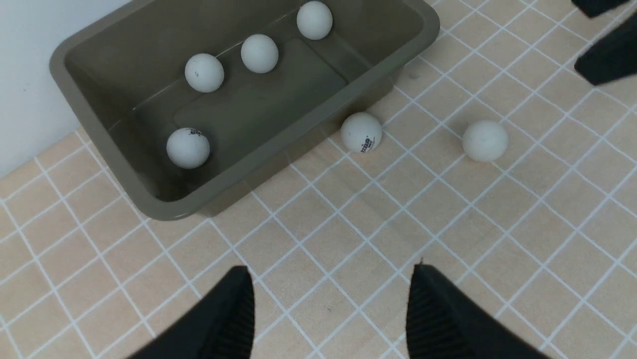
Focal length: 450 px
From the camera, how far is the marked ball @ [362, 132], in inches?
16.5

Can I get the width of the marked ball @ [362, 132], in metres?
0.040

